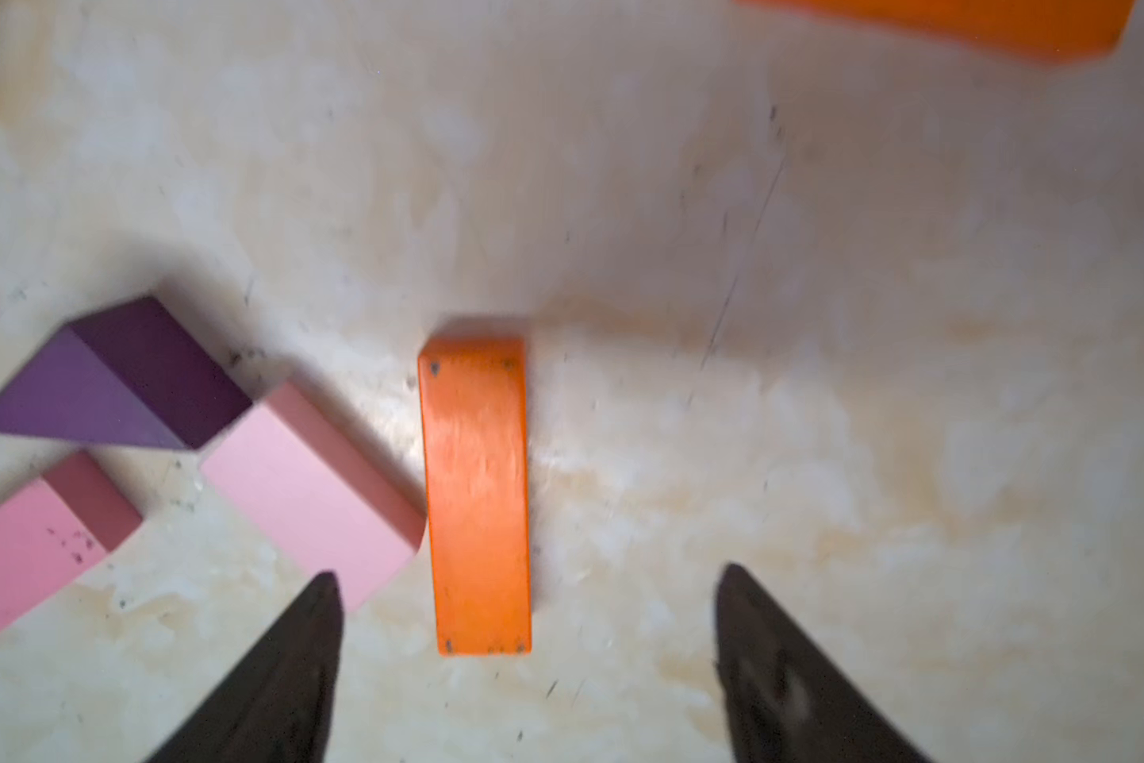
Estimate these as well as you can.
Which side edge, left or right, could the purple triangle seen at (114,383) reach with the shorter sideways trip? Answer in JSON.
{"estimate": "left"}
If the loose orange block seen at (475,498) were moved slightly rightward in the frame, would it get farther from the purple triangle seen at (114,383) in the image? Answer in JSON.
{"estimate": "yes"}
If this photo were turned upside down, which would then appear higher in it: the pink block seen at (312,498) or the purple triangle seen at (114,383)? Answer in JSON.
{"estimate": "the pink block"}
